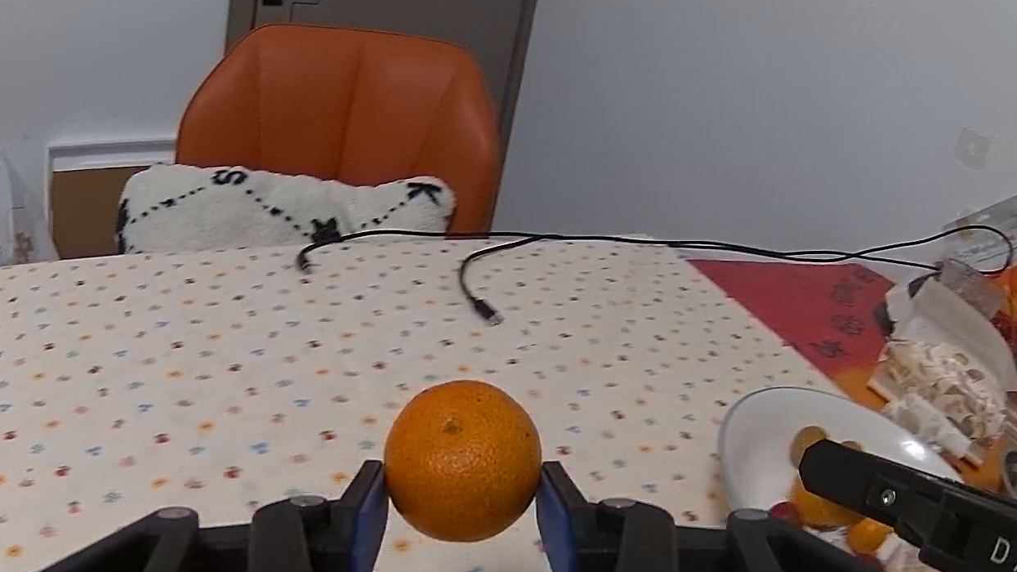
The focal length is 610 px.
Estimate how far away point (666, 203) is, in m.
1.295
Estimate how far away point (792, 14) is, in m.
0.909
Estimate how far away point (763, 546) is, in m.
0.085
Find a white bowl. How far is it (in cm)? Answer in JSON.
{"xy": [755, 436], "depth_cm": 33.2}
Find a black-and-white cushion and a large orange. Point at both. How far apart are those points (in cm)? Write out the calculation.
Black-and-white cushion: at (174, 207), depth ≈ 73.8 cm
Large orange: at (460, 448), depth ≈ 13.9 cm
Offset in the image plane ≈ 43.7 cm
Depth offset = 73.8 − 13.9 = 59.9 cm
Total distance = √(offset in the image plane² + depth offset²) = √(43.7² + 59.9²) = 74.1 cm
